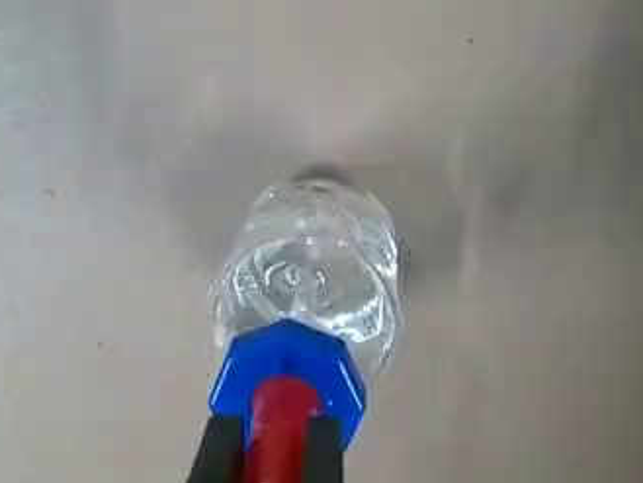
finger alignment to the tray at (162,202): tray not found
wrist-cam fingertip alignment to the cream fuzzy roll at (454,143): not in frame
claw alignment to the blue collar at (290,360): right: 0.1 inches, then up: 0.5 inches
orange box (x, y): can't see any orange box
